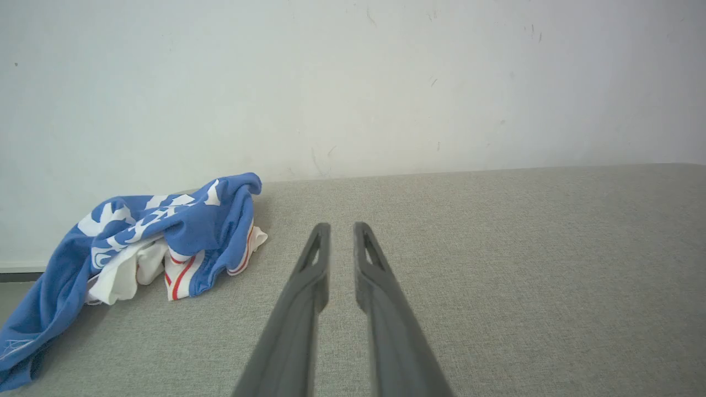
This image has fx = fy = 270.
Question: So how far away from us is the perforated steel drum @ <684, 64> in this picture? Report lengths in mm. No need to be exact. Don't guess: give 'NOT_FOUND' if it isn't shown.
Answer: NOT_FOUND

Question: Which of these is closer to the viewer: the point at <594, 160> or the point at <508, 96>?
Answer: The point at <508, 96>.

